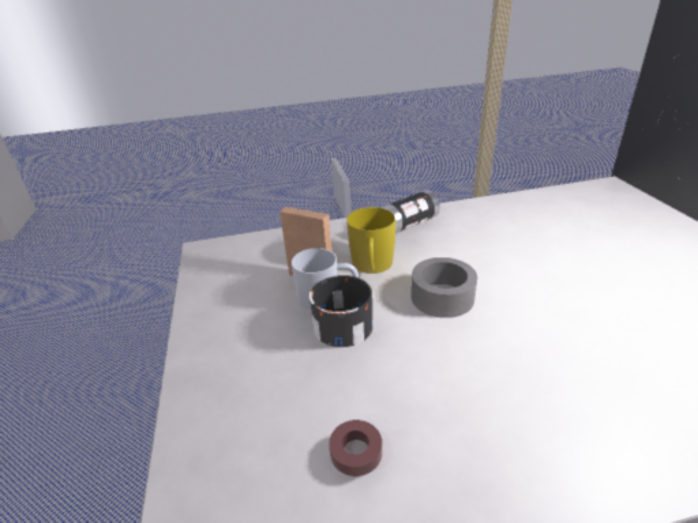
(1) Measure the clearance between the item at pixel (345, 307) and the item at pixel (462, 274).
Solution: 8 centimetres
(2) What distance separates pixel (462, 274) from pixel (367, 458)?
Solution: 37 centimetres
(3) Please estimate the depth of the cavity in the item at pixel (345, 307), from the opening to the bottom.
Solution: 6 centimetres
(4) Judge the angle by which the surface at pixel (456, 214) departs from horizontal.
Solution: 0°
